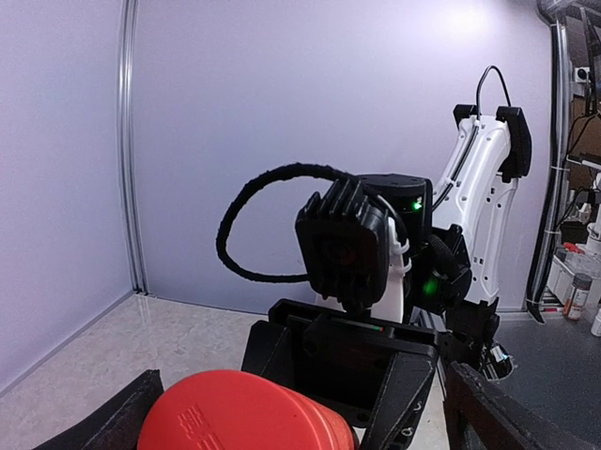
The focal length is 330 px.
Estimate the true distance between the spot at (427, 344) and the spot at (251, 206).
roughly 61.4 cm
Work out whether the spot at (251, 206) or the spot at (152, 403) is the more distant one.
I'd go with the spot at (251, 206).
Please identify which of the spot at (119, 241) and the spot at (64, 78) is nearest the camera.
The spot at (64, 78) is closer to the camera.
Roughly how far is the spot at (119, 241) from the spot at (530, 258) in the actual scene?
Roughly 100.8 cm.
Guess how far the spot at (33, 303) is from the lens.
Around 47.9 cm.
Find the distance between the spot at (152, 403) and the spot at (64, 78).
About 71.0 cm, straight-line.
